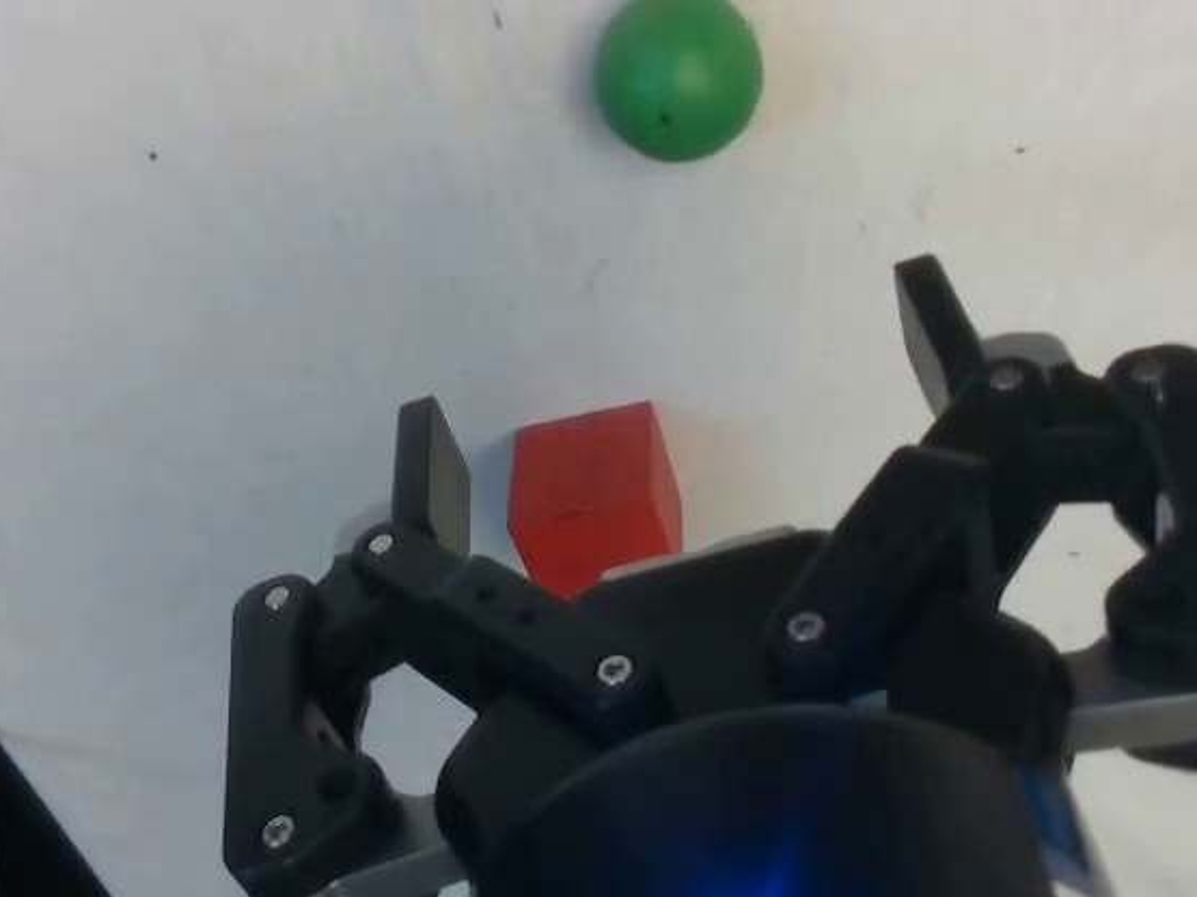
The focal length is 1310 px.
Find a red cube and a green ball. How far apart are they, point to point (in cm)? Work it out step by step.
Red cube: at (594, 497), depth ≈ 41.7 cm
Green ball: at (676, 76), depth ≈ 32.8 cm
Difference across the image ≈ 10.3 cm
Depth difference = 41.7 - 32.8 = 8.9 cm
Distance = √(difference across the image² + depth difference²) = √(10.3² + 8.9²) = 13.6 cm
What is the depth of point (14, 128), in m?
0.396
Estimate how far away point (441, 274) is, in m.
0.418
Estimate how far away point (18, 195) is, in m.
0.411
